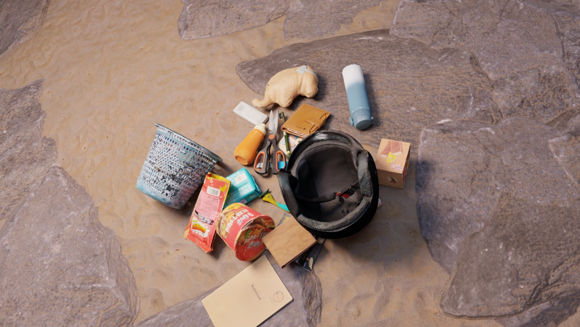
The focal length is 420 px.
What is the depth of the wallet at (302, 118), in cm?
128.3
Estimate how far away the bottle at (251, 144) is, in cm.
129.8
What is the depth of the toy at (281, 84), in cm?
135.8
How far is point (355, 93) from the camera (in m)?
1.244
